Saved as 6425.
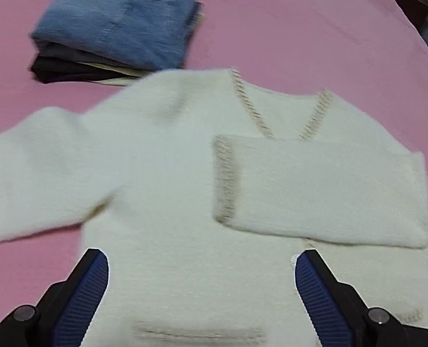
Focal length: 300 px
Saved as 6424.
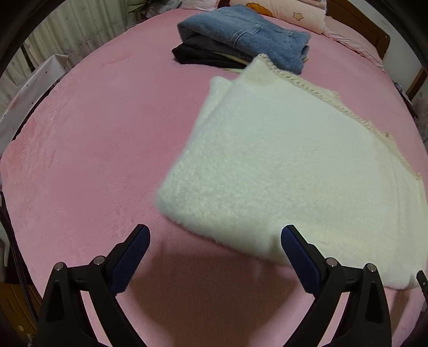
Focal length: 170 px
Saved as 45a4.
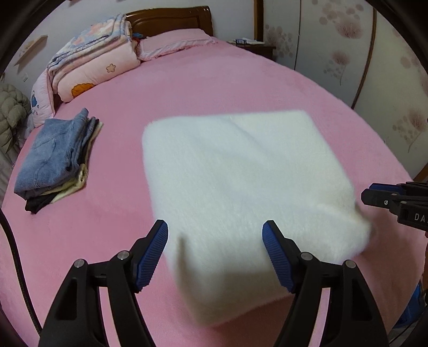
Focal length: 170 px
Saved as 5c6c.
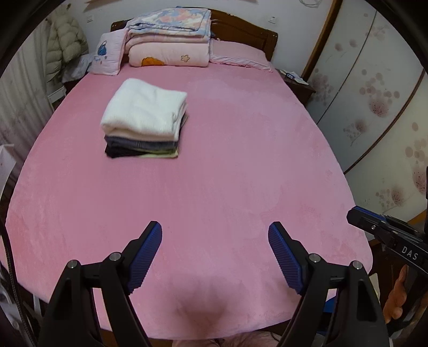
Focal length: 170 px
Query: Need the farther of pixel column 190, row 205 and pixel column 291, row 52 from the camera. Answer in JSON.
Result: {"result": "pixel column 291, row 52"}
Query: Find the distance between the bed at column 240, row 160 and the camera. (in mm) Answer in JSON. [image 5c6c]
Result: {"result_mm": 610}
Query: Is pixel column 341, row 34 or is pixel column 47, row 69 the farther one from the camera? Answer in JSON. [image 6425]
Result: {"result": "pixel column 341, row 34"}
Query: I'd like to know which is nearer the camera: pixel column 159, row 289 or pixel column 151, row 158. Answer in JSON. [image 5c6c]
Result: {"result": "pixel column 159, row 289"}
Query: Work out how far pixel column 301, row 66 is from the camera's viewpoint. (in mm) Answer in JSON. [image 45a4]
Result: {"result_mm": 1091}
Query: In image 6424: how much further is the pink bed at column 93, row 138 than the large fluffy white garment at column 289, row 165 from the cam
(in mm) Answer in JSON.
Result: {"result_mm": 38}
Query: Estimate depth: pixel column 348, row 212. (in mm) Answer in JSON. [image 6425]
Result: {"result_mm": 414}
